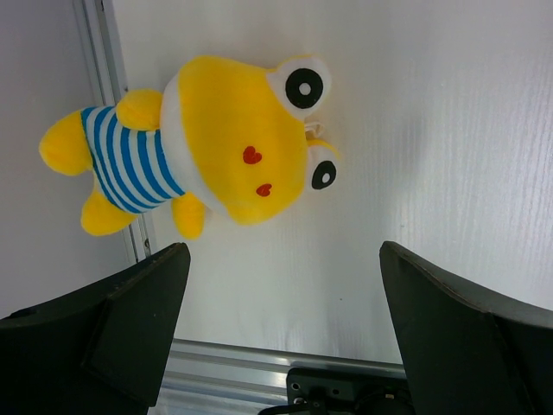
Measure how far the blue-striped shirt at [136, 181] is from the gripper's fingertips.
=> Measured at the fingertips, my distance to the blue-striped shirt is 14.5 cm.
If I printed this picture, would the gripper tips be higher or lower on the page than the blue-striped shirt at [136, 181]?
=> In the picture, the gripper tips appear lower than the blue-striped shirt at [136, 181].
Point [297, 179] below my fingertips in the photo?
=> No.
